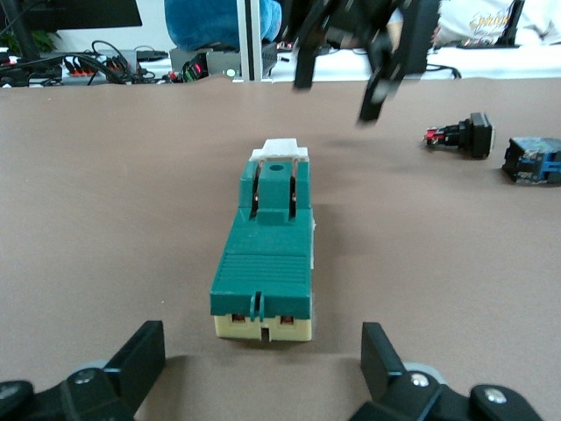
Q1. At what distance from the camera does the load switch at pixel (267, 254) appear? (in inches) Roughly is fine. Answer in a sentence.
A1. The z-distance from the camera to the load switch at pixel (267, 254) is 6in.

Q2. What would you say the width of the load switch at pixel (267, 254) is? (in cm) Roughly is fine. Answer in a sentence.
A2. A gripper closing on the load switch at pixel (267, 254) needs an opening of about 4cm.

